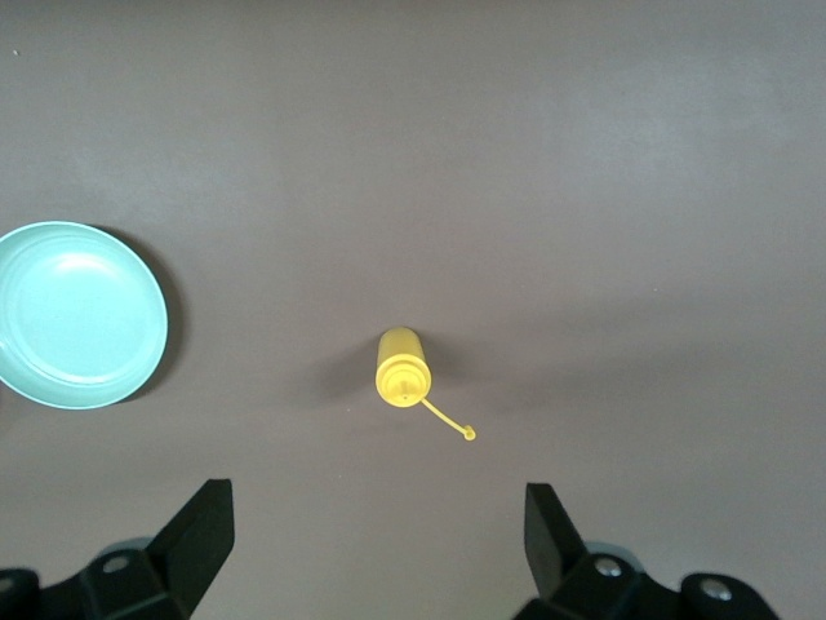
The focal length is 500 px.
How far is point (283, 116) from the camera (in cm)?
51.8
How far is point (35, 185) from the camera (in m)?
0.514
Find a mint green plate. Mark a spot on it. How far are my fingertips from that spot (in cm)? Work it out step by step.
Where the fingertips would meet: at (383, 494), depth ≈ 16.4 cm
Mint green plate: at (81, 302), depth ≈ 53.0 cm
Forward = object depth - fingertip depth = 53.0 - 16.4 = 36.6 cm
Right of the fingertips ≈ -34.7 cm
Down from the fingertips ≈ -7.0 cm
Straight-line distance = sqrt(forward^2 + right^2 + down^2) = sqrt(36.6^2 + (-34.7)^2 + (-7.0)^2) = 50.9 cm
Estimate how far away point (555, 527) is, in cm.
12.0
